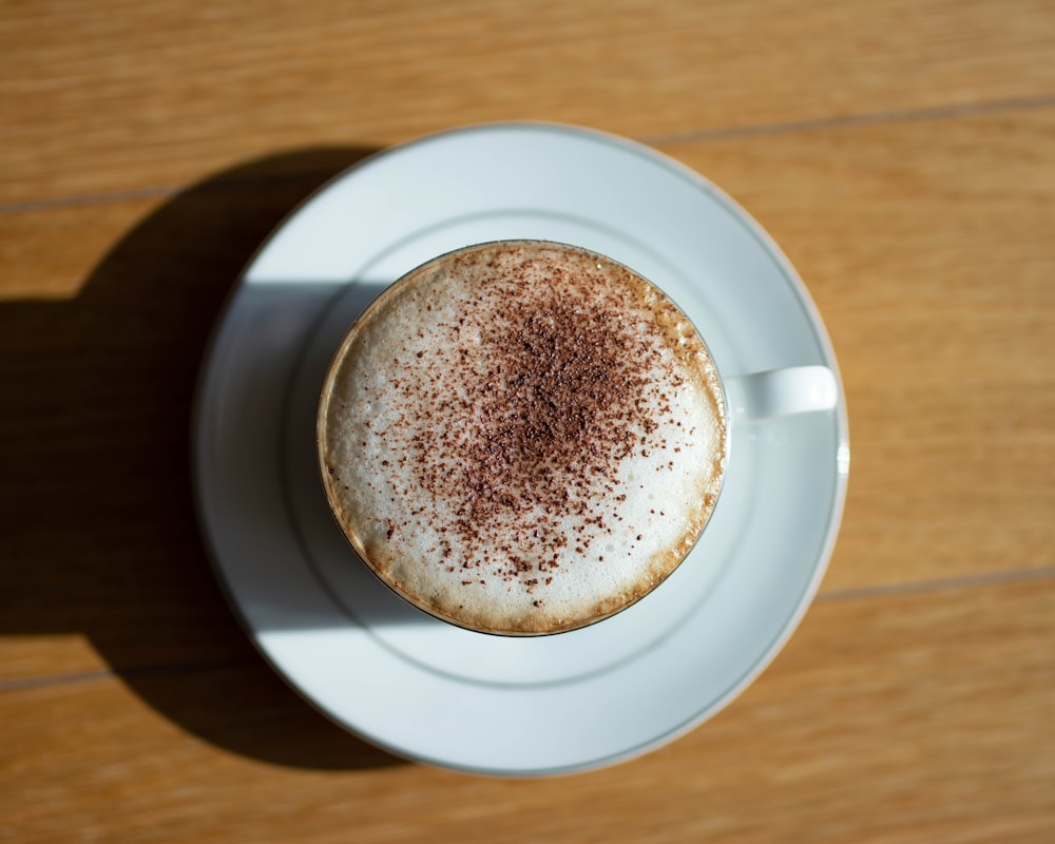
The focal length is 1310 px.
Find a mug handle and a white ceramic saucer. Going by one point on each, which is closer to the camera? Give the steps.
Mug handle: at (781, 392), depth ~ 28.4 cm
White ceramic saucer: at (420, 651), depth ~ 31.7 cm
Compare the depths: 28.4 < 31.7
Closer: mug handle
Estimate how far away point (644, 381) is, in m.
0.29
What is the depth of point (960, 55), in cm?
35.2
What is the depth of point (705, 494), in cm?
28.8
